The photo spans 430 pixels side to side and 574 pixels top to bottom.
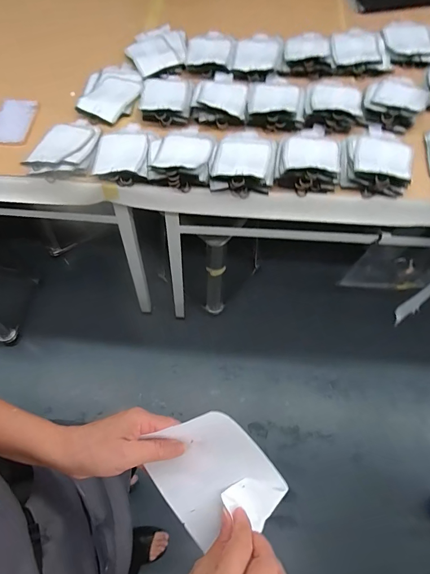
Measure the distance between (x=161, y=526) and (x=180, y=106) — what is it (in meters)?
1.261

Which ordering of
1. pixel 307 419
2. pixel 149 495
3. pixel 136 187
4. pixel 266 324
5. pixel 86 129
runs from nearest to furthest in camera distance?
pixel 136 187, pixel 86 129, pixel 149 495, pixel 307 419, pixel 266 324

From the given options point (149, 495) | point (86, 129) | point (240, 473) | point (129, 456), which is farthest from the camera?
point (149, 495)

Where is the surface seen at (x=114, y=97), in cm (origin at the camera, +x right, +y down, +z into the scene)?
(-29.0, -50.6, 105.6)

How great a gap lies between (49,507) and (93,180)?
2.470 feet

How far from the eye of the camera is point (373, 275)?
3.985 ft

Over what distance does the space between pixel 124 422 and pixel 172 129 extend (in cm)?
85.7

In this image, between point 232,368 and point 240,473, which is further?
point 232,368

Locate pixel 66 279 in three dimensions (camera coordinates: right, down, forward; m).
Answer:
(-0.682, -0.013, 1.551)

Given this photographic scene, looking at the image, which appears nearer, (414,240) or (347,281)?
(414,240)

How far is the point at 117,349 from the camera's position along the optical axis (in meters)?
1.473

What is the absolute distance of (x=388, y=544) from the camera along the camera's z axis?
3.640 feet

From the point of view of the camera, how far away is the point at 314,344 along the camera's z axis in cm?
142.2

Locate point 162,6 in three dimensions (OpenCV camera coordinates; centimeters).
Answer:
(-20.2, -94.3, 139.4)

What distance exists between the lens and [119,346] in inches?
58.17

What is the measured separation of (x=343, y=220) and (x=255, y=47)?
593 mm

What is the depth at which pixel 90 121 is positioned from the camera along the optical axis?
99.6 cm

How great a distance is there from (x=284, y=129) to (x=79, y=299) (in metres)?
1.045

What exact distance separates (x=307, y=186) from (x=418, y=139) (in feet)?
1.123

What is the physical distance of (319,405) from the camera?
52.03 inches

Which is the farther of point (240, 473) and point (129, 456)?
point (240, 473)

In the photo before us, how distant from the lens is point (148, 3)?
138.4 cm

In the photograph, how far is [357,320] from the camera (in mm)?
1463
